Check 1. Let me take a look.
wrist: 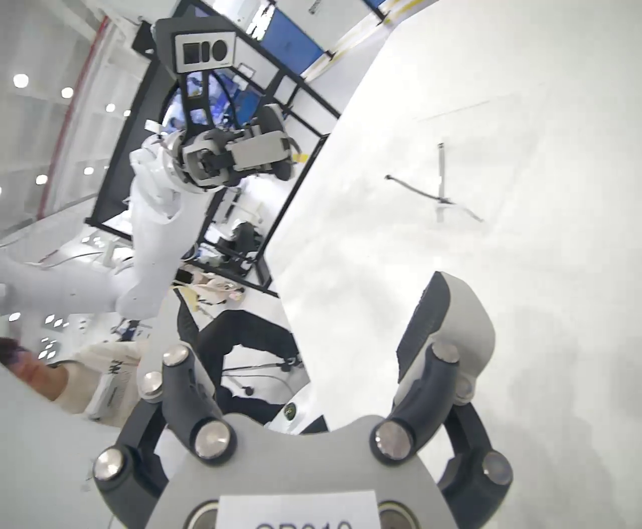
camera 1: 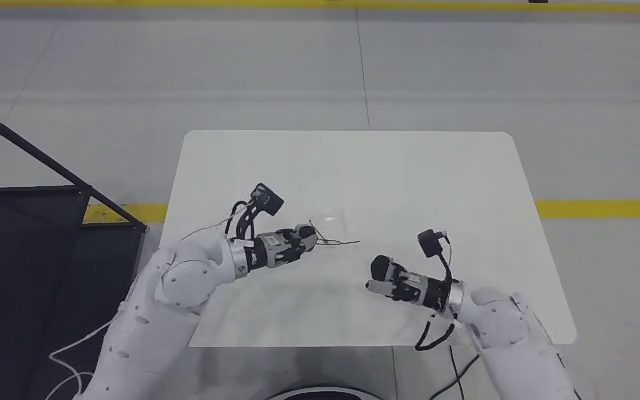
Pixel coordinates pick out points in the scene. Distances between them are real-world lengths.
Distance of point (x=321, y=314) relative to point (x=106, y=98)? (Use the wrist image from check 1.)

441.8 cm

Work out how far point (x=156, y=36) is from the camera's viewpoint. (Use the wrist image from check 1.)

20.5 cm

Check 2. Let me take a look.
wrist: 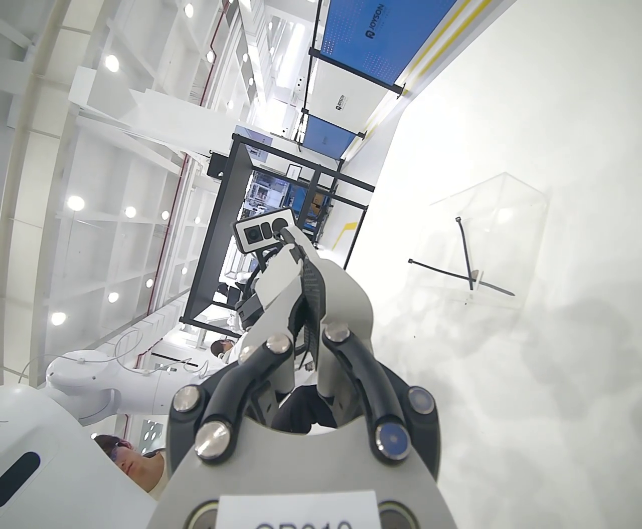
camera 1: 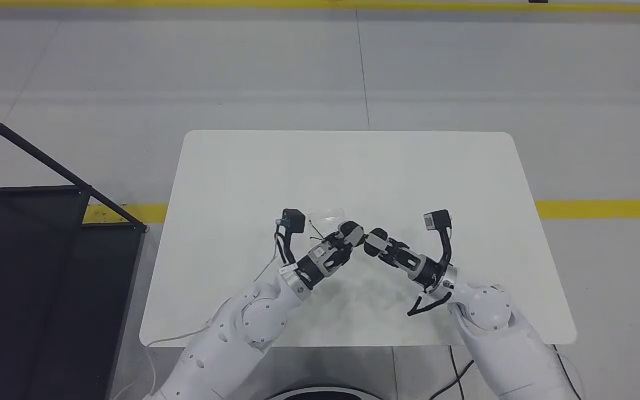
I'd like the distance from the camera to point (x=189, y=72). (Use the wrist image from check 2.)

311.7 cm

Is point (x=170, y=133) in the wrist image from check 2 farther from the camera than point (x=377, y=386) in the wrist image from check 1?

Yes

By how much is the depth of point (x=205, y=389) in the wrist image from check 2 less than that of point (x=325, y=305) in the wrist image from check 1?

24.8 cm

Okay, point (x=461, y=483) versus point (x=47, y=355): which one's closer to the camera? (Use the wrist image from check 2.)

Point (x=461, y=483)

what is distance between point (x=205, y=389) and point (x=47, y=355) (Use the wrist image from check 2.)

379.5 cm

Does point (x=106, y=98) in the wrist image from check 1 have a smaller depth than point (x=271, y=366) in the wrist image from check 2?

No

